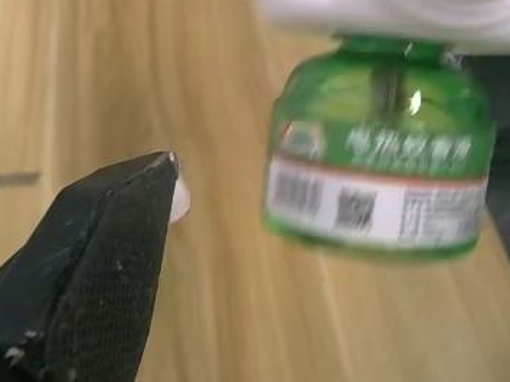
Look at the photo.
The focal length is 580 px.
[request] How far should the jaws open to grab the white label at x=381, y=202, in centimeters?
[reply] Approx. 1.1 cm.
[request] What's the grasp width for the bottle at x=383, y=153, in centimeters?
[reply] Approx. 3.8 cm.
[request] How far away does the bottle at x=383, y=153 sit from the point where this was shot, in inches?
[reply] Approx. 3.5 in.
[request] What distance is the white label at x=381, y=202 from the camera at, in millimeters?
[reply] Approx. 90 mm.
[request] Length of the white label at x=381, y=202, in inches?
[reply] Approx. 1.5 in.
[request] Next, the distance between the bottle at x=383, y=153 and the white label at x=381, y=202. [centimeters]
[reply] Approx. 0.8 cm.
